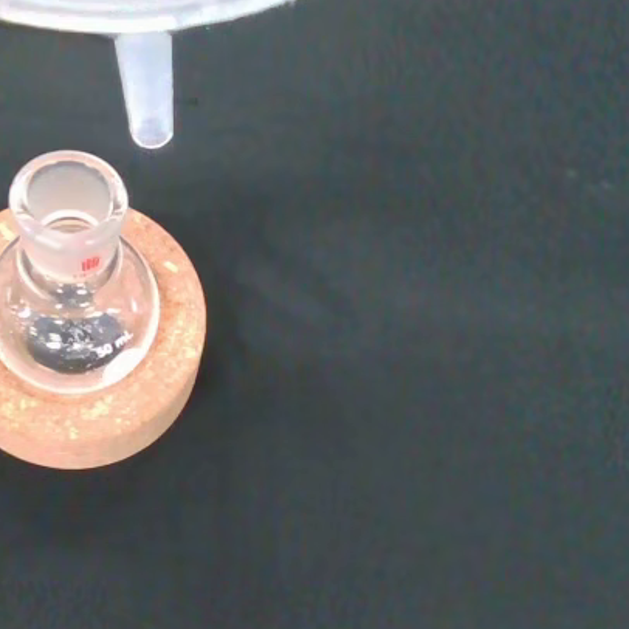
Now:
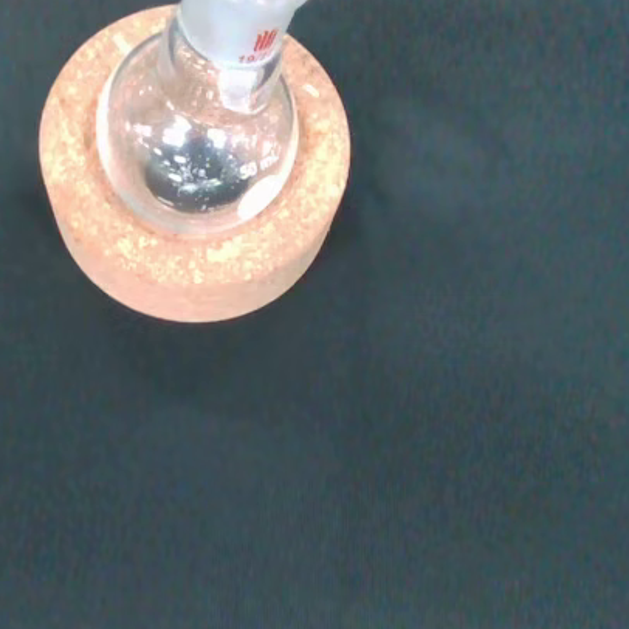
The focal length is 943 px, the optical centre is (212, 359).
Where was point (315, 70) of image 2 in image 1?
[174, 249]
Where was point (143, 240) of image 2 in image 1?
[24, 403]
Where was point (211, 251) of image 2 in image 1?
[85, 410]
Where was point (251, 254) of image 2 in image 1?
[121, 412]
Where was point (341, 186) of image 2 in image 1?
[199, 349]
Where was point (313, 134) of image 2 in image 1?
[173, 304]
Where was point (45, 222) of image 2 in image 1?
out of view
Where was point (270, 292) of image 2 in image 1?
[141, 441]
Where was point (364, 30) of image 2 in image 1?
[223, 206]
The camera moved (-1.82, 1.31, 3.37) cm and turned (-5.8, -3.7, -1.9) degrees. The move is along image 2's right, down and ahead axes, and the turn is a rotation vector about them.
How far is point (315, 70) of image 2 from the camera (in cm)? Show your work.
Match in image 1: (174, 249)
Lens distortion: small
Corrected for the turn = (174, 249) rotated by (5.8, 3.7, 1.9) degrees = (240, 151)
Parallax in y = 151 - 70 = 81 px
Pixels from centre = 151 - 359 = -208 px
Depth = (focal length × move down - pixels from centre × move ahead) / parallax = (943 × 1.31 - (-208) × 3.37) / 81 = (1235.33 - (-700.96)) / 81 = 1936.29 / 81 = 23.9 cm
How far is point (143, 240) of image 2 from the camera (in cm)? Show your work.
Match in image 1: (24, 403)
Lens distortion: small
Corrected for the turn = (24, 403) rotated by (5.8, 3.7, 1.9) degrees = (87, 302)
Parallax in y = 302 - 240 = 62 px
Pixels from centre = 302 - 359 = -57 px
Depth = (focal length × move down - pixels from centre × move ahead) / parallax = (943 × 1.31 - (-57) × 3.37) / 62 = (1235.33 - (-192.09)) / 62 = 1427.42 / 62 = 23.0 cm
